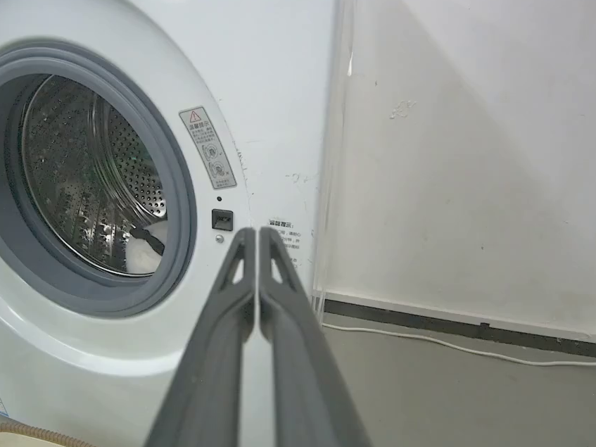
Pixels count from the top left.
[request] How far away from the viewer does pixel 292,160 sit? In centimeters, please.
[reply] 29.3 centimeters
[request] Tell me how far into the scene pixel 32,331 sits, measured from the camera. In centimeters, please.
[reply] 46.6 centimeters
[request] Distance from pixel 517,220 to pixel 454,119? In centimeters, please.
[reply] 26.1 centimeters
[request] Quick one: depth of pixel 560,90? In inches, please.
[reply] 28.3 inches
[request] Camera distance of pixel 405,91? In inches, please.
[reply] 30.0 inches
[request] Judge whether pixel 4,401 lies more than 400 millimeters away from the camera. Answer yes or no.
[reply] yes
